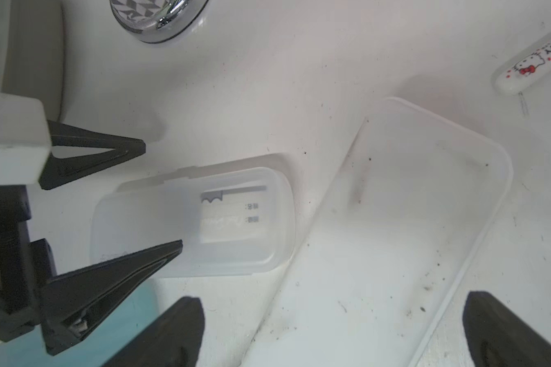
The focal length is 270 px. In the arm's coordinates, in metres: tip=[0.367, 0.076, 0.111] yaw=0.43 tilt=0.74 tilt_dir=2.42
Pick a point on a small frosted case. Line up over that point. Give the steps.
Small frosted case: pixel (228, 213)
Where the gripper would land: (360, 260)
Offset right in the image ≈ -0.118 m
Offset up in the image ≈ 0.022 m
Image right, in the arm's axes = (cos(yaw), sin(yaw)) = (cos(0.43), sin(0.43)) = (0.909, 0.417)
Image up, in the arm's axes = (-sin(yaw), cos(yaw)) = (-0.417, 0.909)
Move = offset right × image right + offset up × image up = -0.118 × (0.909, 0.417) + 0.022 × (-0.417, 0.909) = (-0.116, -0.029) m
Target = tip + move = (0.367, 0.076) + (-0.116, -0.029) = (0.251, 0.047) m
Length of the move = √((-0.116)² + (-0.029)²) = 0.120 m
Lined up before moving (within 0.02 m)? 0.120 ≥ 0.02, so no
